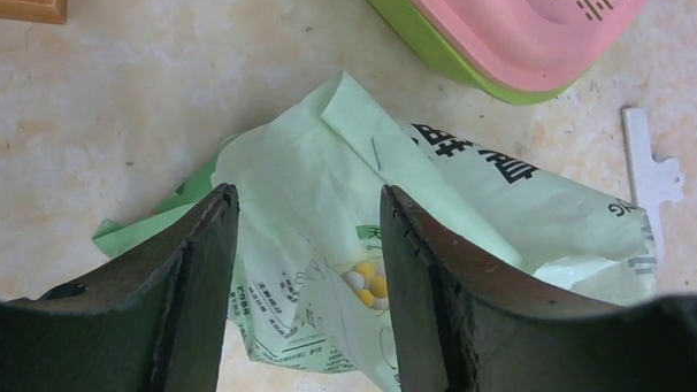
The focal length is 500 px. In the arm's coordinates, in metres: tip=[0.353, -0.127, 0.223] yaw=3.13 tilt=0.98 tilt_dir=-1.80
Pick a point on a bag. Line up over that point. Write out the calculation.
Bag: at (492, 192)
Spot straight below the gripper: (268, 192)
Offset right in the picture ≈ 0.105 m
Offset up in the picture ≈ -0.002 m
Picture right, in the arm's axes = (cos(yaw), sin(yaw)) = (cos(3.13), sin(3.13)) = (-1.000, 0.012)
Picture up, in the arm's axes = (-sin(yaw), cos(yaw)) = (-0.012, -1.000)
Move = offset right * picture right + offset up * picture up = 0.105 * (-1.000, 0.012) + (-0.002) * (-0.012, -1.000) = (-0.105, 0.003) m
Target = tip + move = (0.353, -0.127) + (-0.105, 0.003) = (0.248, -0.124) m
Distance to move = sqrt((-0.105)^2 + 0.003^2) = 0.105 m
Lined up to begin with (within 0.02 m)? 0.105 >= 0.02, so no
